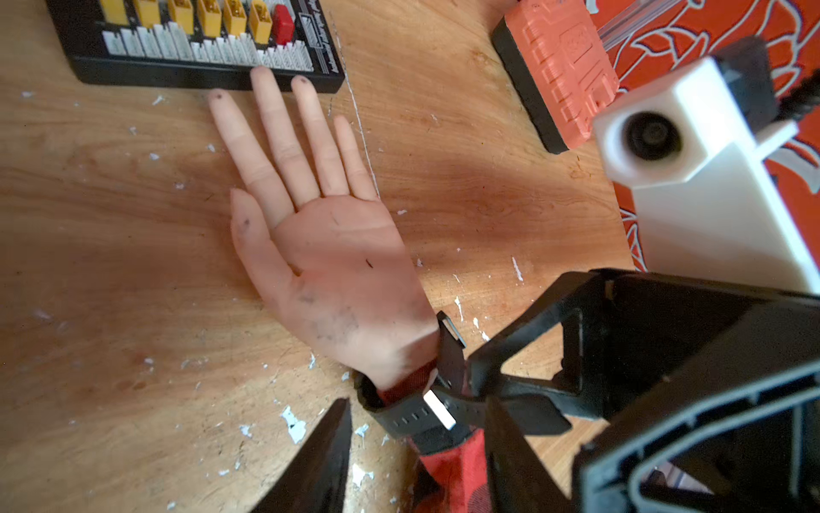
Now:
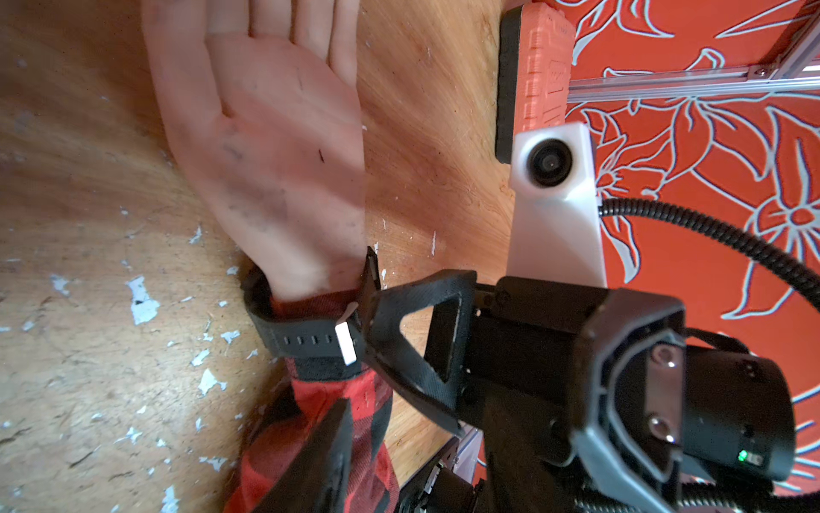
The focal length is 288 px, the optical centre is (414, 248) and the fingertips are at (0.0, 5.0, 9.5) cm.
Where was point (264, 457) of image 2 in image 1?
out of view
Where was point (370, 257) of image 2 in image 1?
[444, 320]
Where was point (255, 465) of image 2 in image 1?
out of view
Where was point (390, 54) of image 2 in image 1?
[401, 143]
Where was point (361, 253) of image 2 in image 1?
[432, 322]
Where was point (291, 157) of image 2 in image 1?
[347, 278]
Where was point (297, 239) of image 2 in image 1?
[373, 337]
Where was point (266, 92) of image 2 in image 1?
[315, 243]
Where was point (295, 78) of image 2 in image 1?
[331, 220]
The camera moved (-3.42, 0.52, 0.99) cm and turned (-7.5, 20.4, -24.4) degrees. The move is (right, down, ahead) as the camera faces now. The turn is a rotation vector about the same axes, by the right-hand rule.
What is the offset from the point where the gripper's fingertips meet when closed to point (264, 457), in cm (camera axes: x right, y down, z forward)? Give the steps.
In image 1: out of view, so can't triangulate
Estimated depth ≈ 15.2 cm
Right of the camera ≈ -8.0 cm
Down from the camera ≈ 10.4 cm
From the fingertips = (right, down, depth) - fingertips = (-8.0, 10.4, 15.2) - (0.0, 5.0, 9.5) = (-8.0, 5.4, 5.7) cm
Between the fingers? no
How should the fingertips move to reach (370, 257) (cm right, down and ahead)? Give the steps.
In image 1: (444, 320)
Lens distortion: small
Without the rotation = (444, 320) rotated by (7.5, -20.4, 24.4) degrees = (318, 268)
Parallax in x = 318 - 370 = -52 px
Pixels from centre = 318 - 414 = -96 px
Depth = (focal length · move right - pixels from centre · move ahead) / parallax = (288 · (-3.42) - (-96) · 0.99) / (-52) = (-984.96 - (-95.04)) / (-52) = -889.92 / (-52) = 17.1 cm
Right of the camera = (x - centre x) · depth / focal length = (370 - 414) · 17.1 / 288 = -2.6 cm
Down from the camera = (y - centre y) · depth / focal length = (257 - 248) · 17.1 / 288 = 0.5 cm
From the fingertips = (right, down, depth) - fingertips = (-2.6, 0.5, 17.1) - (0.0, 5.0, 9.5) = (-2.6, -4.5, 7.6) cm
Between the fingers? no
